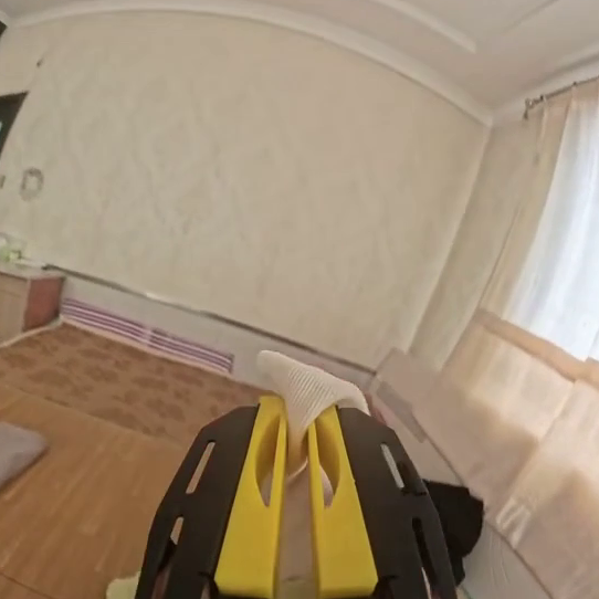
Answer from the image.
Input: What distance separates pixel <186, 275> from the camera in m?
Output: 2.23m
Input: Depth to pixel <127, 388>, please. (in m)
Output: 1.48m
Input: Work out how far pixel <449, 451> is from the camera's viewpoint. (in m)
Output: 1.38m
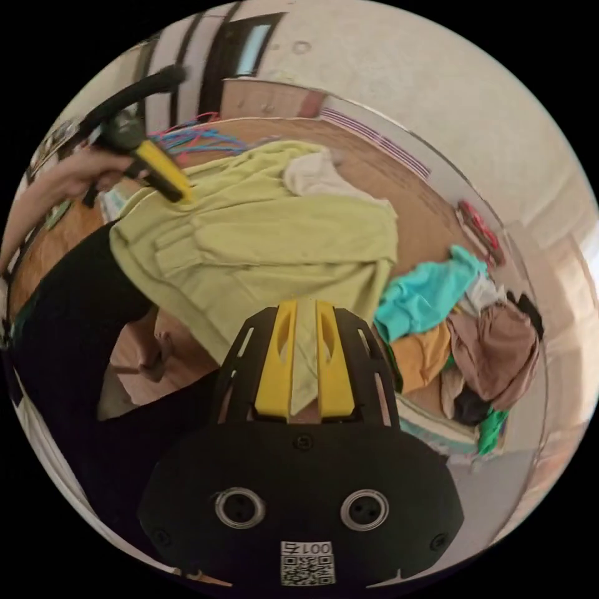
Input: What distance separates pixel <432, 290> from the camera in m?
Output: 0.40m
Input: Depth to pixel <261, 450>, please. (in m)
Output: 0.04m
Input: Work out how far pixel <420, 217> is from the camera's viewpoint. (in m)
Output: 0.74m
